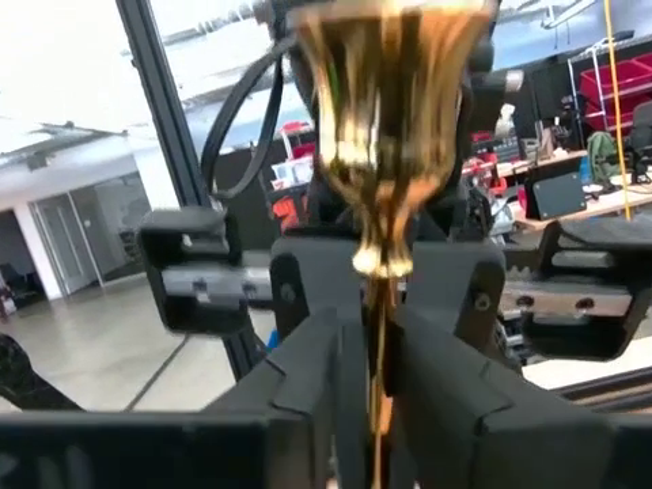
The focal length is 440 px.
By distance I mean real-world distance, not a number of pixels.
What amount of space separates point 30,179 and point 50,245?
0.767 metres

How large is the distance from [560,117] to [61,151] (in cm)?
544.6

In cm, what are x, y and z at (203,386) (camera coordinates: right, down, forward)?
(-86.0, 99.2, 304.8)

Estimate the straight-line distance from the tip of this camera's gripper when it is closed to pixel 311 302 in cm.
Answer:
3.7

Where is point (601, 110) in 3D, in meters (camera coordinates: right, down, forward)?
(2.669, -1.299, 4.322)

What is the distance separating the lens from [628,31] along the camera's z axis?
4581 mm

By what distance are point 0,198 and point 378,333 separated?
6.043m

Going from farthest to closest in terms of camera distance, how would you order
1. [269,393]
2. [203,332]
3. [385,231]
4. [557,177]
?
[557,177]
[203,332]
[385,231]
[269,393]

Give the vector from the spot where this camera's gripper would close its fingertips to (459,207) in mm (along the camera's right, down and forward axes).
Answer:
(40, -33, 51)

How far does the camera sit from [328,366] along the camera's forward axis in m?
0.076

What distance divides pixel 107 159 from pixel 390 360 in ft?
18.519

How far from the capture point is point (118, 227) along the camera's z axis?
5.146m

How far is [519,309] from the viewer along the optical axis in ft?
0.522

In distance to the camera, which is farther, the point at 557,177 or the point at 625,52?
the point at 625,52

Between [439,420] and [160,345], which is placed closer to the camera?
[439,420]

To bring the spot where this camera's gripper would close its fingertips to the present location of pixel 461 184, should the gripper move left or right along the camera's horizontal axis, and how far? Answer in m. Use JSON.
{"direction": "right", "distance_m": 0.041}

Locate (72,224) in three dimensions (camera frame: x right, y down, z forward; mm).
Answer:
(-2956, -228, 5062)

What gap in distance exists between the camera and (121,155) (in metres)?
5.055

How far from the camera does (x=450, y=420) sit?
67 mm

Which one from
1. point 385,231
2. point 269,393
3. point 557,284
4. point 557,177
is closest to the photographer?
point 269,393

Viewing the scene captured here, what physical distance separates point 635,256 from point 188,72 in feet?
14.626

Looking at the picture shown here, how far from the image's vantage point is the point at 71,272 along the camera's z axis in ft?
16.709

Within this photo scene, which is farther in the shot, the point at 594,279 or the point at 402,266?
the point at 594,279

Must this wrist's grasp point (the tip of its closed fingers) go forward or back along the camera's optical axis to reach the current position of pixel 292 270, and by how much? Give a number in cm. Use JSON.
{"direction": "forward", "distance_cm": 3.6}

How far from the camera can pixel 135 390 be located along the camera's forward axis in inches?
128.04

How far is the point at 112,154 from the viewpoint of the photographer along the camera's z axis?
198.39 inches
